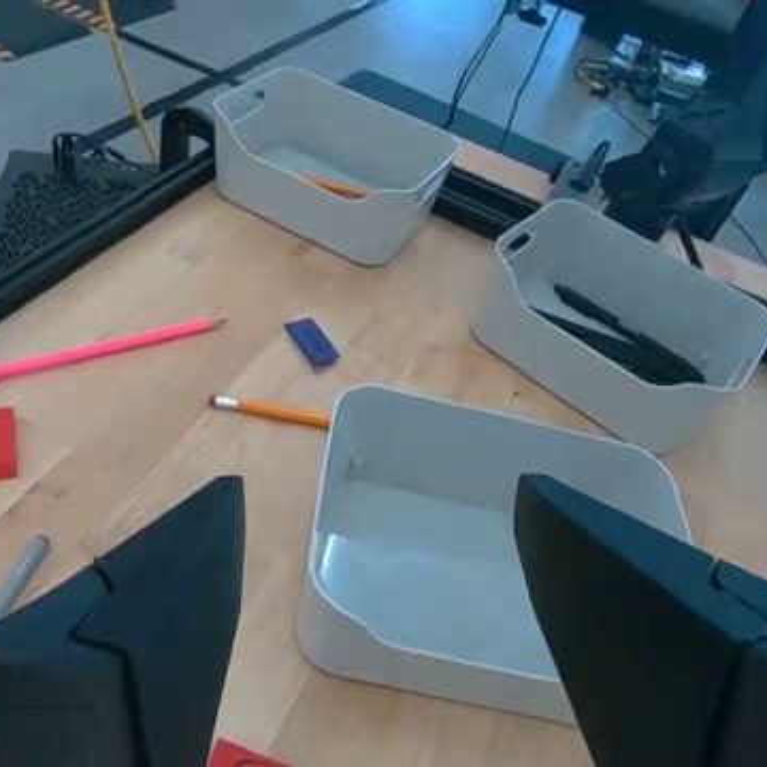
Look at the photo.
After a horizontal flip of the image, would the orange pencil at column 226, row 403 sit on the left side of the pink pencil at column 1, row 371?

yes

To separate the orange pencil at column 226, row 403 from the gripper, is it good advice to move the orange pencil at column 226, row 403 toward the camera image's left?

yes

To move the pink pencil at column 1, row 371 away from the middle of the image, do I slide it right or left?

left

